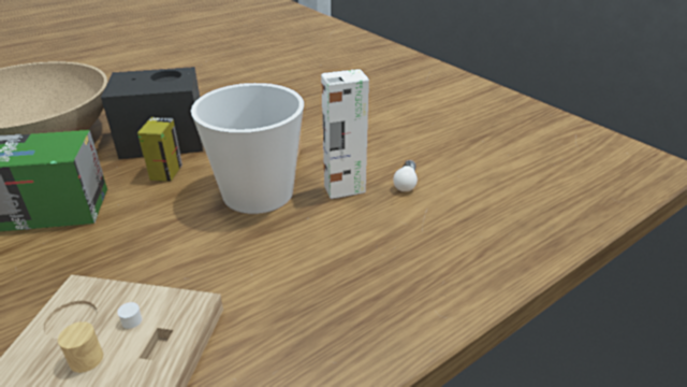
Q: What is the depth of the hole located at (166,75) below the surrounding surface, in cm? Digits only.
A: 0.7
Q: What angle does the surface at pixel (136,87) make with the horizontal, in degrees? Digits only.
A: 0
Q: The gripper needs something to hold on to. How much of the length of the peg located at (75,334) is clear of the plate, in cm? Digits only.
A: 2.1
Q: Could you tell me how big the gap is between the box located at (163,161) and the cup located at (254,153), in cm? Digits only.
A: 4.4
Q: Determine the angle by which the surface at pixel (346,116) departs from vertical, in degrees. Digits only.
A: 0
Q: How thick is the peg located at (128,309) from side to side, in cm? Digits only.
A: 1.2
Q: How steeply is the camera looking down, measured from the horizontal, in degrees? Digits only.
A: 35
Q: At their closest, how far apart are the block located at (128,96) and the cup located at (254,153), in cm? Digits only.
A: 5.4
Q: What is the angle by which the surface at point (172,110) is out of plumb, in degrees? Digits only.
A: 0
